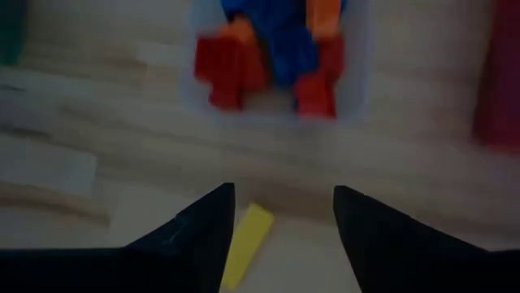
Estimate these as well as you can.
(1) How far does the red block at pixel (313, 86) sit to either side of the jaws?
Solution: Just about 2.5 cm to the right.
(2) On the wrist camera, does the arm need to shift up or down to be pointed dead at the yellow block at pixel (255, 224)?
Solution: That's a move down.
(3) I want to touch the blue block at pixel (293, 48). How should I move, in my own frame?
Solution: It's 1.3 cm to the right, 5.6 cm up and 12.1 cm forward.
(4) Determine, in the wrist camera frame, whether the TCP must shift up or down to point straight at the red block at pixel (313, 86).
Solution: Direction: up.
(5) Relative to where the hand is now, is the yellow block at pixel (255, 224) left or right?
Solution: Left!
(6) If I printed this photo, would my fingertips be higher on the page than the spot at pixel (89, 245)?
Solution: Yes.
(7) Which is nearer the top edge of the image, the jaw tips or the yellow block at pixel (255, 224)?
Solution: The jaw tips are nearer the top of the image than the yellow block at pixel (255, 224).
